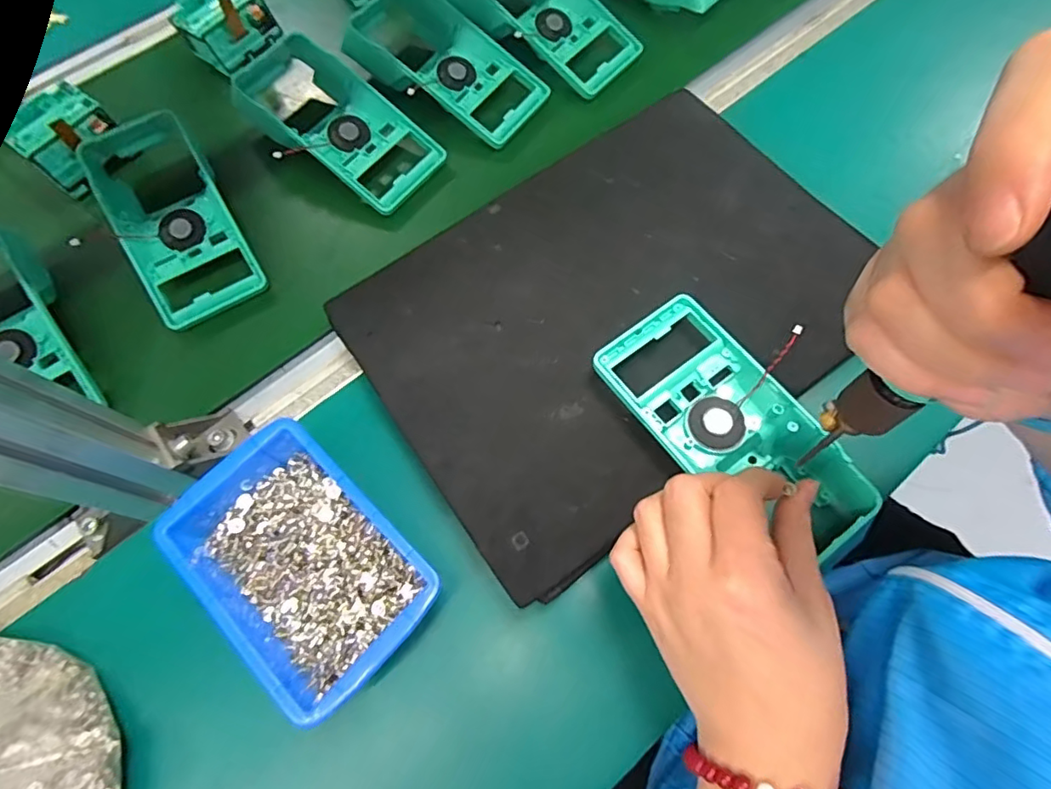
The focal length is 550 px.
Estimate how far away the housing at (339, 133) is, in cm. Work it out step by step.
Endpoints: (254, 60), (419, 188)
Physical size: about 17.9 cm
Size in pixels = sqrt((419 - 254)^2 + (188 - 60)^2) = 209 px
Distance from the camera = focal length * physical size / size in pixels = 550 * 17.9 / 209 = 47.1 cm
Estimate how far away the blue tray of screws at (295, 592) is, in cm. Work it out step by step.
Endpoints: (204, 475), (382, 666)
Physical size: about 15.7 cm
Size in pixels = sqrt((382 - 204)^2 + (666 - 475)^2) = 261 px
Distance from the camera = focal length * physical size / size in pixels = 550 * 15.7 / 261 = 33.1 cm
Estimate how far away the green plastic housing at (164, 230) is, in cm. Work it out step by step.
Endpoints: (121, 123), (219, 313)
Physical size: about 17.0 cm
Size in pixels = sqrt((219 - 121)^2 + (313 - 123)^2) = 214 px
Distance from the camera = focal length * physical size / size in pixels = 550 * 17.0 / 214 = 43.7 cm
